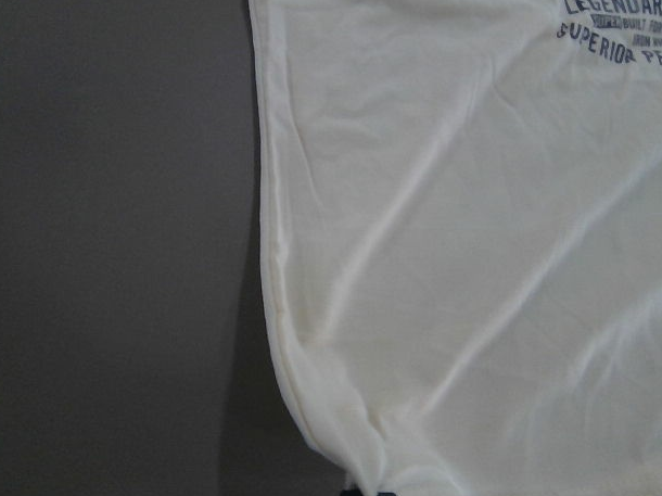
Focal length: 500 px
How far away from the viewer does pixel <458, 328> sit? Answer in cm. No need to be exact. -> Pixel <458, 328> sits about 22 centimetres away.
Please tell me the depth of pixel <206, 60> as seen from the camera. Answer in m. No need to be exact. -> Pixel <206, 60> sits about 0.22 metres away.
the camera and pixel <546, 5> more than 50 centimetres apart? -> no
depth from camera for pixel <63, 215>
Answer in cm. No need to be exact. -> Maybe 20 centimetres.
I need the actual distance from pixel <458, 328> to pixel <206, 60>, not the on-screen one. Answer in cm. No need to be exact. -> Close to 16 centimetres.
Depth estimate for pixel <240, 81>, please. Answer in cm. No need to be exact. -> Pixel <240, 81> sits about 22 centimetres away.
